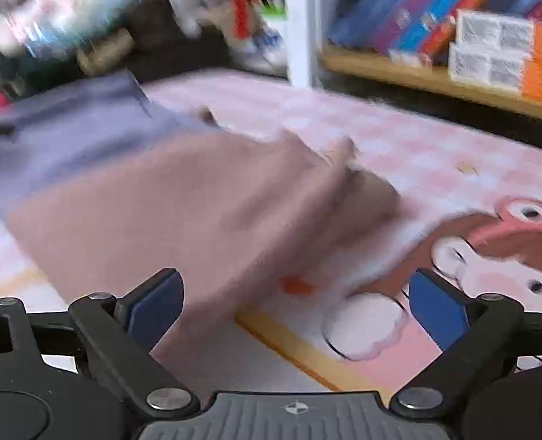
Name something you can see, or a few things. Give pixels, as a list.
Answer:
- garment [194,193]

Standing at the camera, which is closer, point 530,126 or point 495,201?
point 495,201

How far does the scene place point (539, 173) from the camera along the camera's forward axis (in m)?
0.314

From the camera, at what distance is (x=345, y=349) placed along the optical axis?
0.189 meters

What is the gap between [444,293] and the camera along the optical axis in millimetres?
109

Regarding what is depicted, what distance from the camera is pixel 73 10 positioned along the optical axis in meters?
0.584

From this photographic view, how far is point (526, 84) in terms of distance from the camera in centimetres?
36.8

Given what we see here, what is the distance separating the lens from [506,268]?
0.222 meters

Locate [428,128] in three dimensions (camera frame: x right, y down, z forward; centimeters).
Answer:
(16.3, -9.3, 41.4)

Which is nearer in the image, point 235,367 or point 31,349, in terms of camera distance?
point 31,349

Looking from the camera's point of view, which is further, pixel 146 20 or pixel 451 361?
pixel 146 20

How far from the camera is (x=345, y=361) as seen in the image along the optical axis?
0.183 metres

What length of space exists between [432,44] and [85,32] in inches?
20.66

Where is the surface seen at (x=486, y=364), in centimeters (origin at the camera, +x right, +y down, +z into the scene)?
(3.7, 2.6, 6.5)

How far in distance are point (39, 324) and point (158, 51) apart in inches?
24.78

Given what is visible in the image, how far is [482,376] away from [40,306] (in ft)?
0.758

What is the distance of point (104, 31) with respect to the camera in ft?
1.996

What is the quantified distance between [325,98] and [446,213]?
286mm
